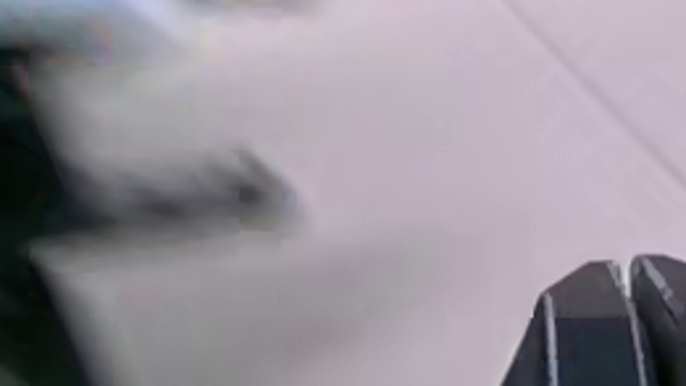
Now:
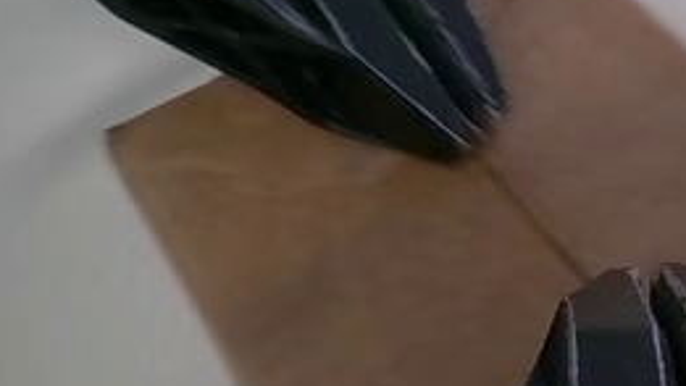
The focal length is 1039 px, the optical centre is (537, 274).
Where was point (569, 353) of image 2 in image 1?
on the gripper
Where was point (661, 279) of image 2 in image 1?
on the gripper
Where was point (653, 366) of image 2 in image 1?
on the gripper
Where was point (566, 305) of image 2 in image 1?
on the gripper
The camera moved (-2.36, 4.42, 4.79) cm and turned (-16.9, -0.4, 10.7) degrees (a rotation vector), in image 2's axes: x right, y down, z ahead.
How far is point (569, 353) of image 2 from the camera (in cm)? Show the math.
Match in image 1: it moves with the camera, so can't triangulate
Depth by eye ≈ 7.5 cm
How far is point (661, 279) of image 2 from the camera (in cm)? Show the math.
Match in image 1: it moves with the camera, so can't triangulate
Depth by eye ≈ 9.7 cm
